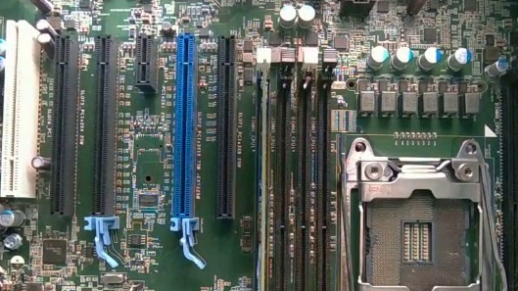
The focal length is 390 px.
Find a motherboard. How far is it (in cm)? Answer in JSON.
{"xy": [221, 160], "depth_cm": 19.0}
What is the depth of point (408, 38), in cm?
19.9
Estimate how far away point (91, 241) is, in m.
0.197
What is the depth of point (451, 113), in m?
0.193
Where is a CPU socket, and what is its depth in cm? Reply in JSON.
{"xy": [419, 258], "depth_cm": 19.3}
